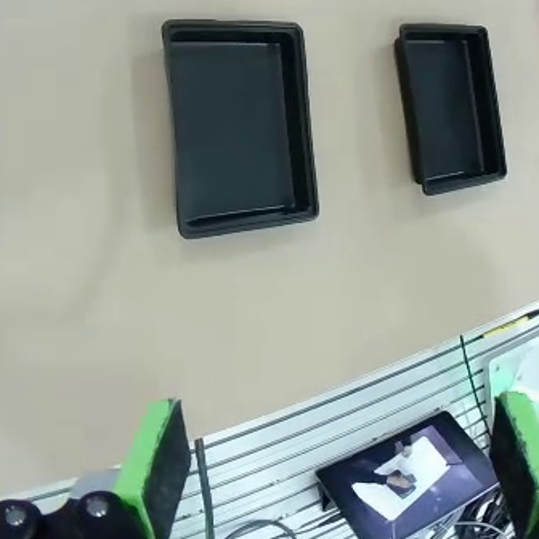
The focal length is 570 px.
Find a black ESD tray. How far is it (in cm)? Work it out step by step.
Pixel: (236, 74)
Edges: (232, 23), (249, 229)
Size in the image = sqrt((249 - 232)^2 + (229 - 23)^2) = 207 px
Real size ≈ 19.0 cm
Depth = focal length * real size / size in the image = 570 * 19.0 / 207 = 52.3 cm
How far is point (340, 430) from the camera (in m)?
0.784
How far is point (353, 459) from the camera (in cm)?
78.3
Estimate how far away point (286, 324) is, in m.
0.573
